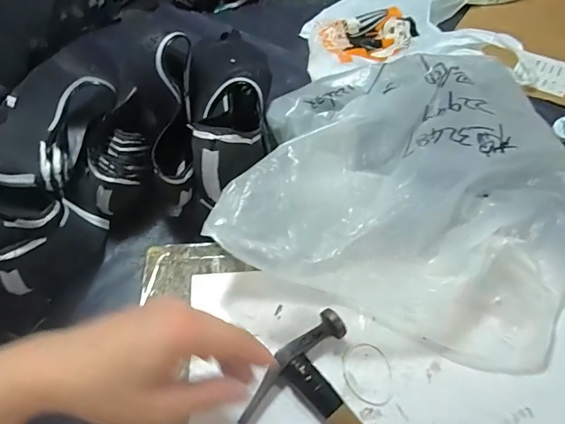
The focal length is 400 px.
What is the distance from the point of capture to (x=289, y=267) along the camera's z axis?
0.360m

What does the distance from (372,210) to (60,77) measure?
41.1 cm

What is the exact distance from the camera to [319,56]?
2.096ft

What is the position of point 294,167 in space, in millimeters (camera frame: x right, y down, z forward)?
(10, -44, 395)

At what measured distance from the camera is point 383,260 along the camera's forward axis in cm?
39.4

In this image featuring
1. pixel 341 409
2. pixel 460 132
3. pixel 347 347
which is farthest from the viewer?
pixel 460 132

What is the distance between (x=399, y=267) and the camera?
1.307 ft

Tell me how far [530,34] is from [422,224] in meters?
0.570

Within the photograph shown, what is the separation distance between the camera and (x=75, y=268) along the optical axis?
1.368ft

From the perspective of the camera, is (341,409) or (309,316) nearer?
(341,409)

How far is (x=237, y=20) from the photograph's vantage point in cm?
76.1

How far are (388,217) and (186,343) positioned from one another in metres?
0.248

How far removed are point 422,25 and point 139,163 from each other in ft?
1.747

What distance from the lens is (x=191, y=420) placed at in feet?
1.109

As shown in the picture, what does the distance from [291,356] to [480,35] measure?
535mm

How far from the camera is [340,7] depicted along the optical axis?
728 millimetres

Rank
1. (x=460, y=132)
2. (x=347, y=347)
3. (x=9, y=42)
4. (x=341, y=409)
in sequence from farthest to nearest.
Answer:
(x=9, y=42), (x=460, y=132), (x=347, y=347), (x=341, y=409)

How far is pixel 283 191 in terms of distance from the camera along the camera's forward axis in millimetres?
383

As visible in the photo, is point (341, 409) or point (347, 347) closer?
point (341, 409)

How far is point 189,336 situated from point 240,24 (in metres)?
0.687

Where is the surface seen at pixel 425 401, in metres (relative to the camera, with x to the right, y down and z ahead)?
(0.122, 0.164, 0.361)

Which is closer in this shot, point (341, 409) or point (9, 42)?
point (341, 409)

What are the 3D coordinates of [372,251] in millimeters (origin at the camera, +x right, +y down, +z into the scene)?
(84, 38, 389)
